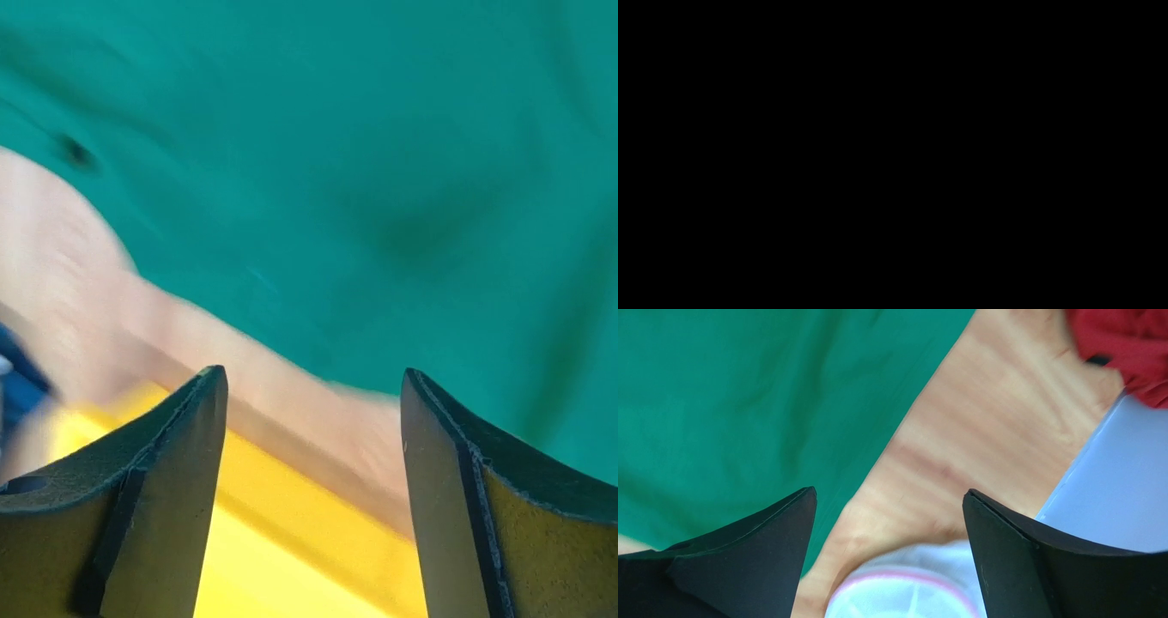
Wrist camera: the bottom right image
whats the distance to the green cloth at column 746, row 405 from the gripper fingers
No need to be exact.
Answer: Approx. 6 in.
